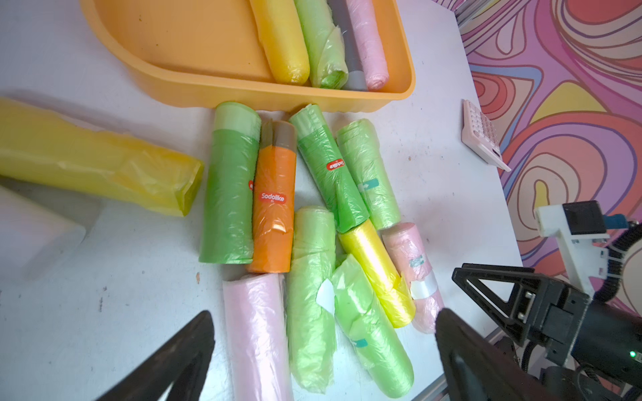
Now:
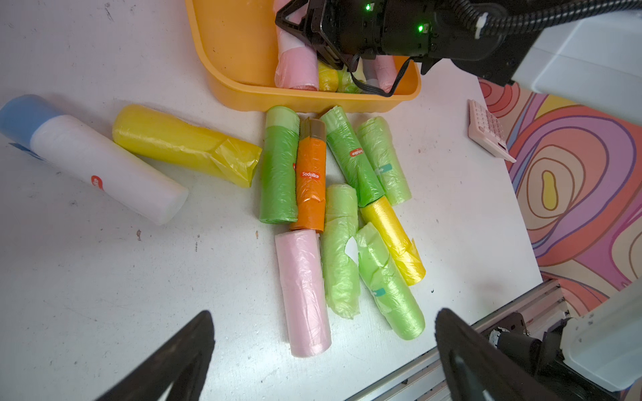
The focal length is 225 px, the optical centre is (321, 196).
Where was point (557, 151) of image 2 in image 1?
[551, 160]
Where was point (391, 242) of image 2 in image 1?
[376, 277]
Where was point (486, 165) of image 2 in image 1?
[479, 174]
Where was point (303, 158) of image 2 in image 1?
[263, 174]
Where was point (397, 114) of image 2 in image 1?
[386, 114]
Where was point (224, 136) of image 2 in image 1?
[140, 145]
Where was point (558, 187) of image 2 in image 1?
[551, 198]
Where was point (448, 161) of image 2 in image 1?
[440, 169]
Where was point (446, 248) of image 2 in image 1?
[437, 271]
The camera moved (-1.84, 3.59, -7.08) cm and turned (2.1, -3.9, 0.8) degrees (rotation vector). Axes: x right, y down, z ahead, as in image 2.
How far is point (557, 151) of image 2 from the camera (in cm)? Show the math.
In image 1: (551, 160)
Lens distortion: small
With the camera's turn undone = (551, 160) rotated by (-2.1, 3.9, -0.8) degrees = (583, 162)
Parallax in x = 583 - 557 = 26 px
Pixels from centre = 583 - 321 = 262 px
Depth = (focal length * move right - pixels from centre * move ahead) / parallax = (225 * (-1.84) - 262 * (-7.08)) / 26 = (-414 - (-1854.96)) / 26 = 1440.96 / 26 = 55.4 cm
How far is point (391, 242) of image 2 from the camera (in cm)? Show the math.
In image 1: (376, 277)
Lens distortion: small
With the camera's turn undone = (376, 277) rotated by (-2.1, 3.9, -0.8) degrees = (395, 287)
Parallax in y = 287 - 242 = 45 px
Pixels from centre = 287 - 196 = 91 px
Depth = (focal length * move down - pixels from centre * move ahead) / parallax = (225 * 3.59 - 91 * (-7.08)) / 45 = (807.75 - (-644.28)) / 45 = 1452.03 / 45 = 32.3 cm
